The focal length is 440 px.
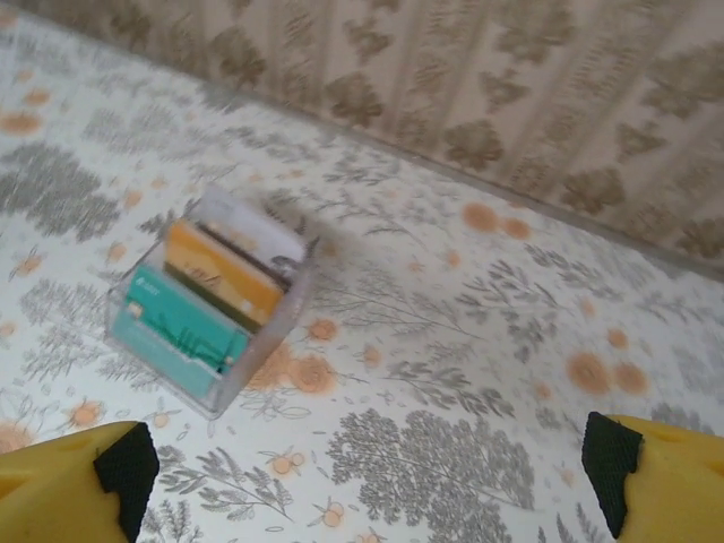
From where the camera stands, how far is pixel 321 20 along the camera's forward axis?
0.43m

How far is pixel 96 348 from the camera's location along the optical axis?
0.32 meters

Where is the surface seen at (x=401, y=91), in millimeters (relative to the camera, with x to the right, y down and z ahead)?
(37, -189, 463)

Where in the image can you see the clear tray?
[260, 339]

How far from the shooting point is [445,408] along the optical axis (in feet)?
1.13

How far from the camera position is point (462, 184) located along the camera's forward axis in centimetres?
48.5

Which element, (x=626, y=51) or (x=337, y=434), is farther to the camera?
(x=626, y=51)

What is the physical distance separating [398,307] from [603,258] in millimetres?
240

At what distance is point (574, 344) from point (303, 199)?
0.29m

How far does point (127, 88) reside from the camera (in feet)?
1.53

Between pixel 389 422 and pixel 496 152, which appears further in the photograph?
pixel 496 152

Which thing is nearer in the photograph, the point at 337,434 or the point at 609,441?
the point at 609,441

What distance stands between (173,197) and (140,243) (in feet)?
0.19

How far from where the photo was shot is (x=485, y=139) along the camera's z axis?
477mm

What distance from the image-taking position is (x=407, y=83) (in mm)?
453

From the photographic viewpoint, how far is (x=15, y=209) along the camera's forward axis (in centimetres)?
36.8

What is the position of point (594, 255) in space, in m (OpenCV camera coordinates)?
(0.242, -0.017, 0.465)

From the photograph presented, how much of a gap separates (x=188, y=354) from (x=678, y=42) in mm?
445
